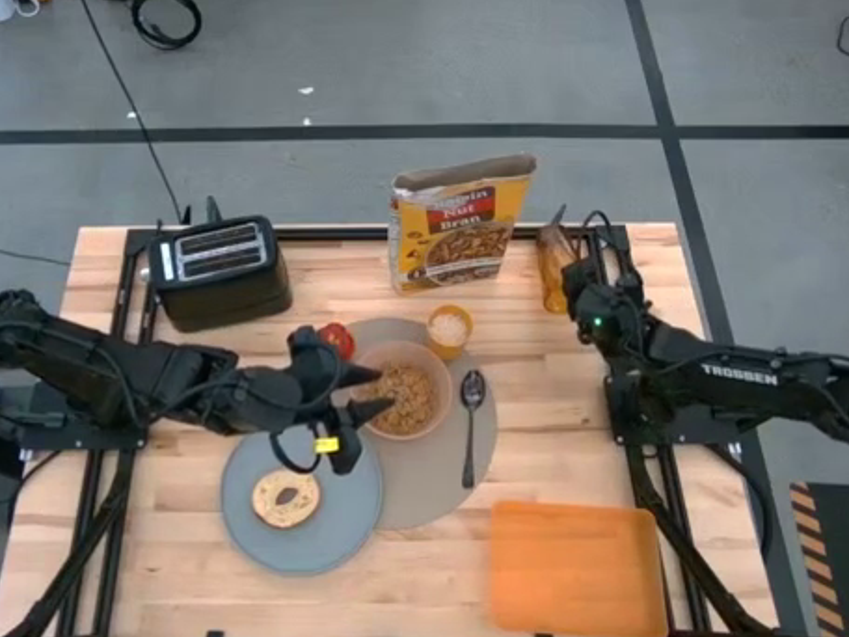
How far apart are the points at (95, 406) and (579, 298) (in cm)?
78.1
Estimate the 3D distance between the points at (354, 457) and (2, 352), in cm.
40.2
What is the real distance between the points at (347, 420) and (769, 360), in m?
0.558
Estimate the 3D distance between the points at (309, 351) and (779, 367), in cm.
59.9
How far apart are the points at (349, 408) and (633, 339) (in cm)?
46.3
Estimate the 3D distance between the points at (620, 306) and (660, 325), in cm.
8.3
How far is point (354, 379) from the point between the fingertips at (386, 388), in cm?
4.0
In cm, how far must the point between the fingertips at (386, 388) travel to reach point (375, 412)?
4.2
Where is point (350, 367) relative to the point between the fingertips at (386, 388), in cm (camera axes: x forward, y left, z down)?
-1.0, 4.3, -2.6
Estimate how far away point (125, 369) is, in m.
0.607
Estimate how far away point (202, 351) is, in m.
0.619
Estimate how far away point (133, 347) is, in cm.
61.9
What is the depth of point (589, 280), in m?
0.949
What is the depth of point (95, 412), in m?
0.879
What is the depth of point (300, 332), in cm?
64.7
